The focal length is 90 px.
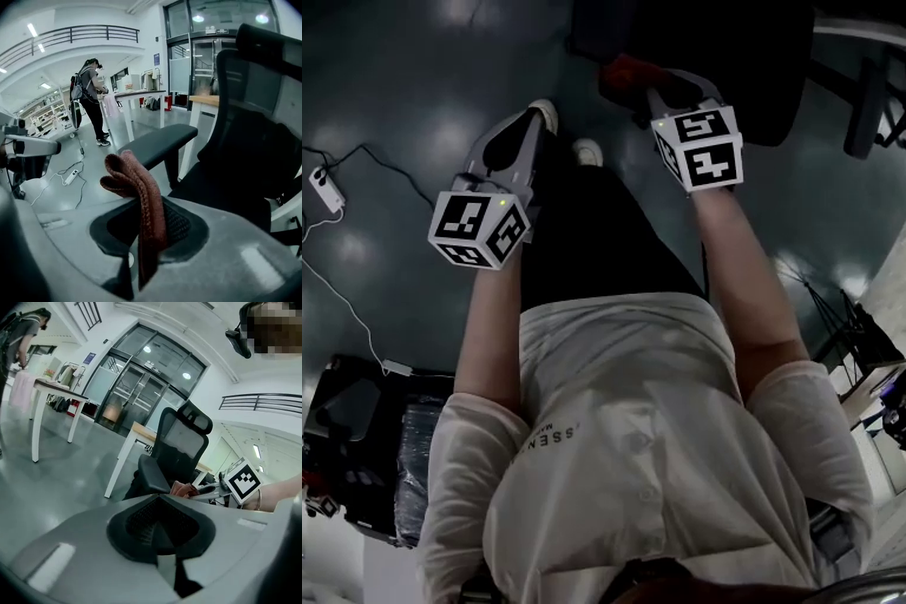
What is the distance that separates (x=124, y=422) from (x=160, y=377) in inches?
80.33

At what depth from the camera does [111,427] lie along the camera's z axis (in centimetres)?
292.5

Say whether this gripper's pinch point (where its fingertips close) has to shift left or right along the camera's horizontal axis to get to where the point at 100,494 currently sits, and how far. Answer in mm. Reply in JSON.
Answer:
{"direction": "left", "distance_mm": 527}

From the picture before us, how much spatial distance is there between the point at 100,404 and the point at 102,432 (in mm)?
1103

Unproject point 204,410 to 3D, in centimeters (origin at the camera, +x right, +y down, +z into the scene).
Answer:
(202.9, -163.2, 288.0)

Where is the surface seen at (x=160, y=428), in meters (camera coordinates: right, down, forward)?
(0.059, -0.159, 0.575)

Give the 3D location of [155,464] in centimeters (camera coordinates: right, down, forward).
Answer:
(1.9, 4.5, 34.8)

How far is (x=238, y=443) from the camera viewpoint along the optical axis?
336.4 cm

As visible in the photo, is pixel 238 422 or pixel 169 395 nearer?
pixel 238 422

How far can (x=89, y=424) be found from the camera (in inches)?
92.27

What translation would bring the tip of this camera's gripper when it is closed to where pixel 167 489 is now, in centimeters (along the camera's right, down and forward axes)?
(2.6, 4.5, 11.5)

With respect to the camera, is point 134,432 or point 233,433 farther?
point 233,433

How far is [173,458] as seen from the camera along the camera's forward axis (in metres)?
0.638

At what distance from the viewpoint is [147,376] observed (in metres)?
2.499

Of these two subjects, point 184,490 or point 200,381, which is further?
point 200,381

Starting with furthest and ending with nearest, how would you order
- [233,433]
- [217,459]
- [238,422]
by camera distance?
[217,459], [233,433], [238,422]

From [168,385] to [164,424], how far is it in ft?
10.124

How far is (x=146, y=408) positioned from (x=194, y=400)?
5.881ft

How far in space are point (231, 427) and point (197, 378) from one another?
2.494m

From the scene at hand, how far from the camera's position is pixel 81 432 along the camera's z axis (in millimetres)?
1664

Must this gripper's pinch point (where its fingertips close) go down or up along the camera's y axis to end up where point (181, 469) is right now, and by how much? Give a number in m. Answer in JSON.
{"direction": "down", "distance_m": 0.079}

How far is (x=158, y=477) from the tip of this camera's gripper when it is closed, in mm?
156

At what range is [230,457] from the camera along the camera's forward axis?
394.3 cm

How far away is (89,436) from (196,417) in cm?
198.7

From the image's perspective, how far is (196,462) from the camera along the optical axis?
28.25 inches

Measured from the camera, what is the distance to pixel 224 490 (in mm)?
156

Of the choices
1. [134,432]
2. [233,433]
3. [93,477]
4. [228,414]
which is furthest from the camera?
[233,433]
